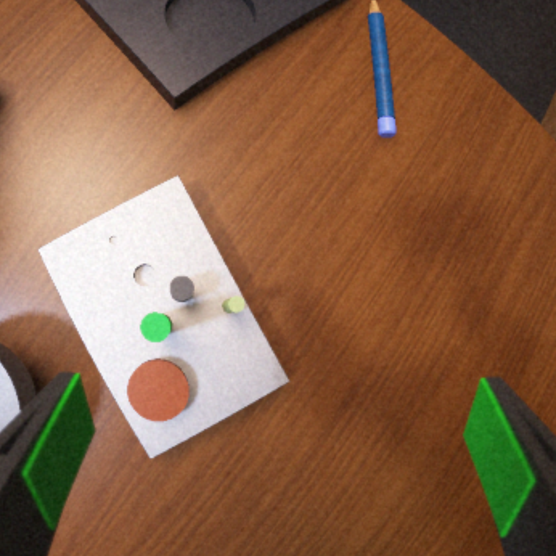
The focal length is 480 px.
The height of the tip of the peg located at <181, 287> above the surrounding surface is 2.7 cm.
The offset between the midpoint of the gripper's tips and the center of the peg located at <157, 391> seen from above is 3.3 cm.
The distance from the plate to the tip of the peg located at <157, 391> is 1.0 cm.
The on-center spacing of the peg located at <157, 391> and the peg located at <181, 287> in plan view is 4.8 cm.
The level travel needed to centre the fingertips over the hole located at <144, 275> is 5.2 cm.
